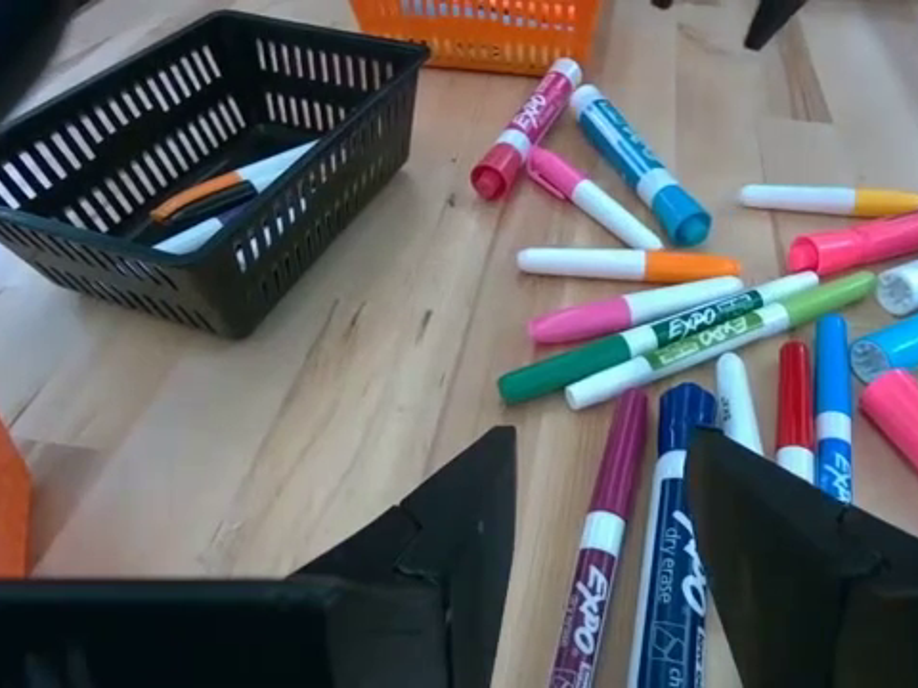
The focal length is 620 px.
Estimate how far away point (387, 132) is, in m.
0.267
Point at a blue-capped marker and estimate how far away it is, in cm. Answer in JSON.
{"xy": [611, 134], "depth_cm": 29.9}
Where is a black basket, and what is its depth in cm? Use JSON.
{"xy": [253, 85], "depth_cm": 30.1}
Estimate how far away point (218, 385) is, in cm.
21.2
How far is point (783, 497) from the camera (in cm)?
7.7
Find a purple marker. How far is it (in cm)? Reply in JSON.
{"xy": [632, 404], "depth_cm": 20.2}
